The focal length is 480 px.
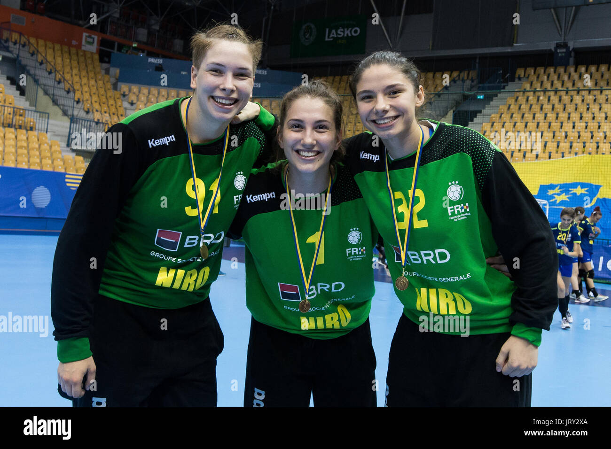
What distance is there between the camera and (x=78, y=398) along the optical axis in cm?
192

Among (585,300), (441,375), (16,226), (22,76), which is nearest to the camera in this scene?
(441,375)

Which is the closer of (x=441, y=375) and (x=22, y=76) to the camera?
(x=441, y=375)

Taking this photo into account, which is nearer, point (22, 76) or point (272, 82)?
point (22, 76)

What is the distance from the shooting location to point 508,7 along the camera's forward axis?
59.6ft

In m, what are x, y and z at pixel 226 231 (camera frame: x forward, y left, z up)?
(2.26, 0.37, -0.03)

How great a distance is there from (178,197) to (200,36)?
0.73m

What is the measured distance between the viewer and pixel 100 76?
64.7 feet

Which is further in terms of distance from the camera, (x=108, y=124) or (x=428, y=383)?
(x=108, y=124)

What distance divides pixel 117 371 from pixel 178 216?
0.69m

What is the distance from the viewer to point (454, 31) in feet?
63.5

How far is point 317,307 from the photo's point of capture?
2.19 meters

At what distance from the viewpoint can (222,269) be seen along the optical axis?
9.76 m

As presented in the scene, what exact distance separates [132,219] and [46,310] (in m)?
4.37

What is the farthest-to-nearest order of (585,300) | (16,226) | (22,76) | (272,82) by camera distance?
(272,82)
(22,76)
(16,226)
(585,300)

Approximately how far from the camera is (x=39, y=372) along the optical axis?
3.81 metres

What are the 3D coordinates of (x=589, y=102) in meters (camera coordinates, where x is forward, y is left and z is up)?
(14.88, -8.78, 3.78)

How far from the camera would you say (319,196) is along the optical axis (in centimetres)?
226

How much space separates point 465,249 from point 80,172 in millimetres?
14497

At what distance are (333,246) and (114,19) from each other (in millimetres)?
23773

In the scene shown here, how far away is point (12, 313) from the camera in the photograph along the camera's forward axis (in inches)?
210

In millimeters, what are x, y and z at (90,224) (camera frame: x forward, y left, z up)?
(1813, 811, -1)

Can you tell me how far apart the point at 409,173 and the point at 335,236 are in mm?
461
